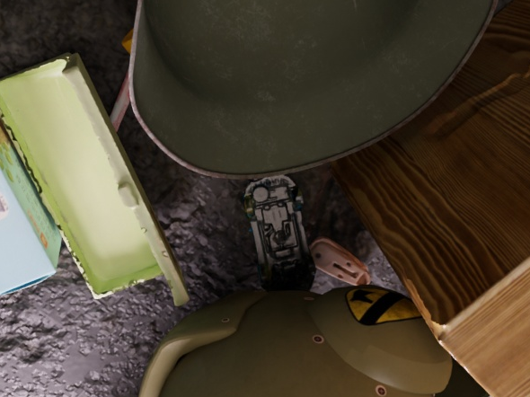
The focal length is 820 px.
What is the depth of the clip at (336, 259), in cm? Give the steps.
Endpoints: (310, 245), (370, 282)
True span: about 6.1 cm
Span in pixels = sqrt((370 - 310)^2 + (282 - 245)^2) = 70 px
Distance = focal length * true span / span in pixels = 820 * 6.1 / 70 = 71.5 cm
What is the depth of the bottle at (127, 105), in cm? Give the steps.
Endpoints: (128, 30), (268, 178)
True span: about 15.1 cm
Span in pixels = sqrt((268 - 128)^2 + (178 - 30)^2) = 204 px
Distance = focal length * true span / span in pixels = 820 * 15.1 / 204 = 60.7 cm
